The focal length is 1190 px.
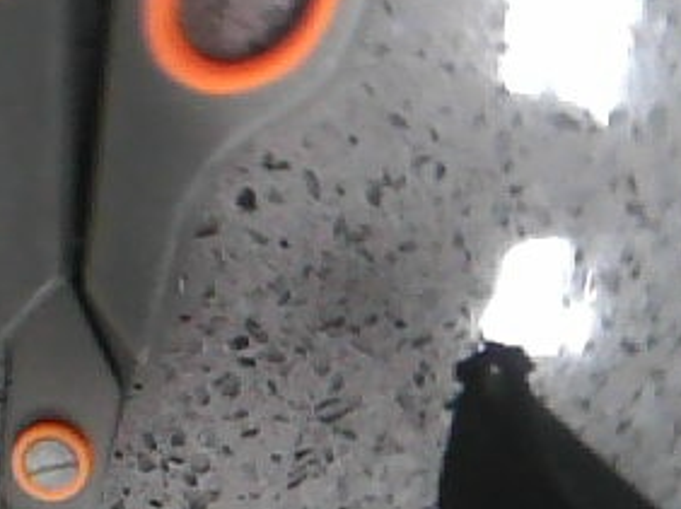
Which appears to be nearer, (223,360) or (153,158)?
(153,158)

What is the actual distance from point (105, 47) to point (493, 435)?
73mm

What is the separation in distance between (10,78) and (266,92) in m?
0.033

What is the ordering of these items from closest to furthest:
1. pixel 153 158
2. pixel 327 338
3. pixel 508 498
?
pixel 508 498 → pixel 153 158 → pixel 327 338

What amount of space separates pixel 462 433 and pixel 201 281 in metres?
0.060

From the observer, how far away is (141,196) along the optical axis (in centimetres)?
14.8

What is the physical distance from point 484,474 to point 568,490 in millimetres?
12

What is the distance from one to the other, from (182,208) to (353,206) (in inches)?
0.97

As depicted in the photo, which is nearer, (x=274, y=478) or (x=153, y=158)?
(x=153, y=158)

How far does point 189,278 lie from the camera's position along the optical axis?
0.164 meters

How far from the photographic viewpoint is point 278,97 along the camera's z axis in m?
0.146

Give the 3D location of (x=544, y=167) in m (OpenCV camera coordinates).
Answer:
(0.027, -0.012, 0.160)

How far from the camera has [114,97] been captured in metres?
0.145

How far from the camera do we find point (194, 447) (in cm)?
17.2

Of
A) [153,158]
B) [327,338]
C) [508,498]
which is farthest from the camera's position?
[327,338]

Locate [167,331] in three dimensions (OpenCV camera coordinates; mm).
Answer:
(-24, 11, 167)

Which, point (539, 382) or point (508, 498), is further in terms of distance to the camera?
point (539, 382)

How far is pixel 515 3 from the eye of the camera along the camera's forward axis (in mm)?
153

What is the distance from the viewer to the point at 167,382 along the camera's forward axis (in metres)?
0.169

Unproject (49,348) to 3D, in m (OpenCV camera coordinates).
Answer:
(-0.038, 0.013, 0.157)

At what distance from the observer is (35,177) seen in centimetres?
14.9

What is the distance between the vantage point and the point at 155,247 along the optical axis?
0.151 metres

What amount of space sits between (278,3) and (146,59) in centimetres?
2.1
